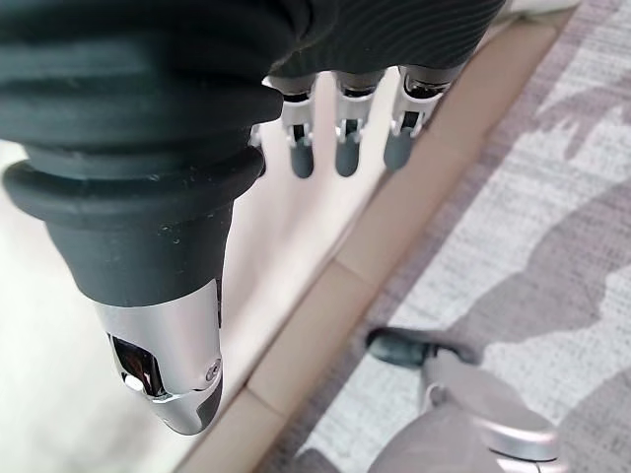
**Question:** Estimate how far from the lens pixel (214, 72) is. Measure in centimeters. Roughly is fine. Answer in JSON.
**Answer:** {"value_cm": 5}

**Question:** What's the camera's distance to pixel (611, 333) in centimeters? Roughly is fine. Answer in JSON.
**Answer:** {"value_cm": 54}

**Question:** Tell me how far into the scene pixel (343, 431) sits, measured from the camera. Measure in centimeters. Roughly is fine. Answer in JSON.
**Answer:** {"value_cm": 61}

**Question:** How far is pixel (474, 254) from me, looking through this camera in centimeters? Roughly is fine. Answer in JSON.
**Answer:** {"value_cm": 62}

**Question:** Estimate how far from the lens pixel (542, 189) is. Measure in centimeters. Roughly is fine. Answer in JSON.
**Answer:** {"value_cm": 62}

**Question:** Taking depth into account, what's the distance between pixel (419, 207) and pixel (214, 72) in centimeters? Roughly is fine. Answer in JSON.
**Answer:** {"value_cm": 40}

